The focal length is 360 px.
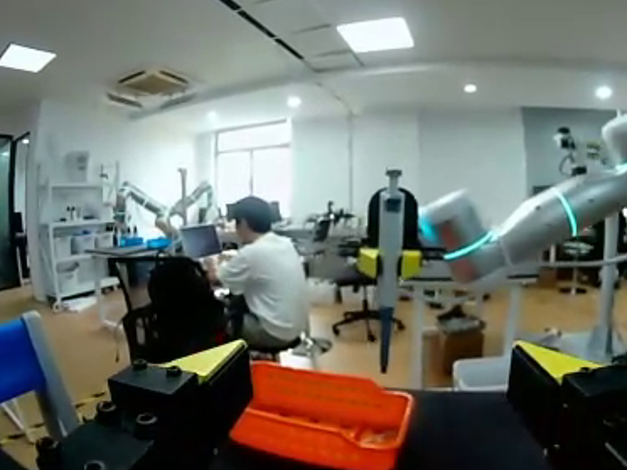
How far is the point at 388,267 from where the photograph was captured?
1.164 ft

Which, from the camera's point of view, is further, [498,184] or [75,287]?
[498,184]

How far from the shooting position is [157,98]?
4.424m

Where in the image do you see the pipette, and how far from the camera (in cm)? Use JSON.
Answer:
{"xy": [390, 268], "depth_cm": 35.4}

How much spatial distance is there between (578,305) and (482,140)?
9.155ft

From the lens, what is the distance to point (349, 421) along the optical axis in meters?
0.554

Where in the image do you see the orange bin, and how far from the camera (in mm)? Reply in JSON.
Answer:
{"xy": [322, 416], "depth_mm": 575}

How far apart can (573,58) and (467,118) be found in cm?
212.1

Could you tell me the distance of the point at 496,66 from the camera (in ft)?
9.964

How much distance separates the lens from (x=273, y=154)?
5.615 meters

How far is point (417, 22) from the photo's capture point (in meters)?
2.533

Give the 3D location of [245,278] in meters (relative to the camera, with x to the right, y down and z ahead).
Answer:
(-0.359, 0.228, 1.838)

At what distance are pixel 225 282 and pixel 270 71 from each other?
2.853 meters

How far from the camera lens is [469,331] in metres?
2.082

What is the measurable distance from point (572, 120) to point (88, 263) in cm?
711.5

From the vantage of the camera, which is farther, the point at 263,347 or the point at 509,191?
the point at 509,191

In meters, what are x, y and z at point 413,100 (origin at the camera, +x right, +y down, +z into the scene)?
(1.346, -1.870, 4.556)

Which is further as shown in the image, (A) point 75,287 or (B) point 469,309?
(A) point 75,287

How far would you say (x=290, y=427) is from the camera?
439 millimetres
